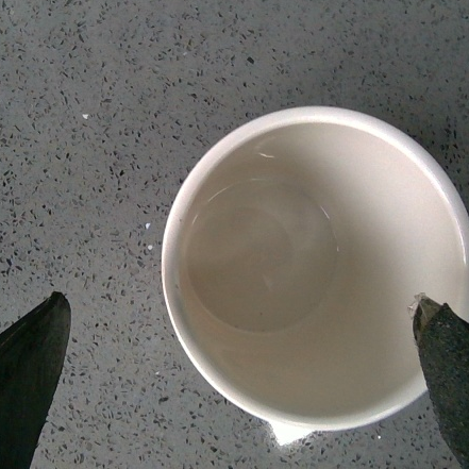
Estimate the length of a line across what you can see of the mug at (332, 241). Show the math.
Actual size ≈ 9.0 cm
Endpoints: (231, 401), (401, 133)
Size in the image = √((401 - 231)² + (401 - 133)²) = 317 px
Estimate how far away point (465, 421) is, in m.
0.08
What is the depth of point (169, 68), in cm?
20.9
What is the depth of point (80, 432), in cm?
19.6
